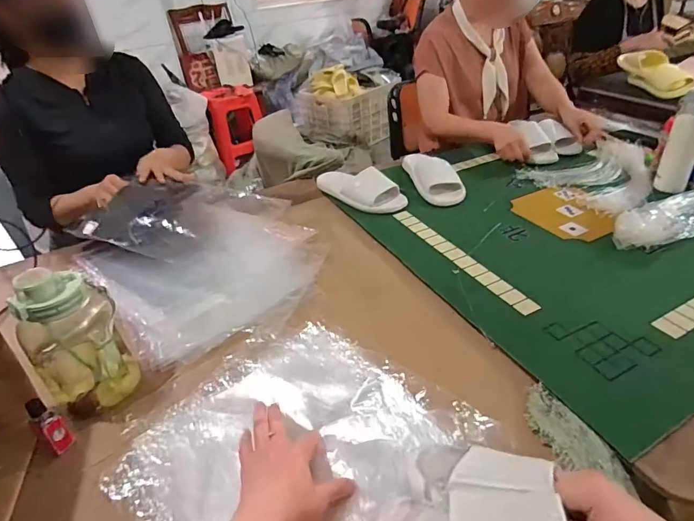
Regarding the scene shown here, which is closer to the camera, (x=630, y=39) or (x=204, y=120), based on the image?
(x=630, y=39)

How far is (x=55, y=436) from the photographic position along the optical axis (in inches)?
21.87

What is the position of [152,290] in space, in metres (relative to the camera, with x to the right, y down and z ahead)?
(-0.352, 0.053, 0.794)

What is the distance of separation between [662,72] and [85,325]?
1.602 meters

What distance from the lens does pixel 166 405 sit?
61.2 cm

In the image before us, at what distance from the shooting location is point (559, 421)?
1.792 ft

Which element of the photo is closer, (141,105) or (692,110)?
(692,110)

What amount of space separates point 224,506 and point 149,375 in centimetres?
26.3

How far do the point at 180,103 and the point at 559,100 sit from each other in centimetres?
189.8

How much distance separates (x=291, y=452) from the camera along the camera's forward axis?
1.567 ft

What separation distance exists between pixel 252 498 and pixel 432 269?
1.696 feet

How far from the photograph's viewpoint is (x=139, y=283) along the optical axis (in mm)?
823

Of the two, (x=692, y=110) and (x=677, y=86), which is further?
(x=677, y=86)

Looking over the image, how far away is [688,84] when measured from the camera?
122.9cm

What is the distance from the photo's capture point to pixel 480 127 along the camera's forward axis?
121.6 centimetres

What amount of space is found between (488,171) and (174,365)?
3.031ft

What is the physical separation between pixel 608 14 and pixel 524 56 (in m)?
0.626

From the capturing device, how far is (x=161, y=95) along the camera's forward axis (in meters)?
1.149

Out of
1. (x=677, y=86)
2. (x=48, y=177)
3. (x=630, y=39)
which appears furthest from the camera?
(x=630, y=39)

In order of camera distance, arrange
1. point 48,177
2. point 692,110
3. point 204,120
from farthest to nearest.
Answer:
point 204,120, point 48,177, point 692,110

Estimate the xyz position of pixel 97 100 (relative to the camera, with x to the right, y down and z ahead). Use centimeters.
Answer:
(-59.5, -38.4, 102.5)

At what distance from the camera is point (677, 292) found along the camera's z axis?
737mm

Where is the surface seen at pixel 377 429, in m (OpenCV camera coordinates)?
(0.040, 0.215, 0.561)
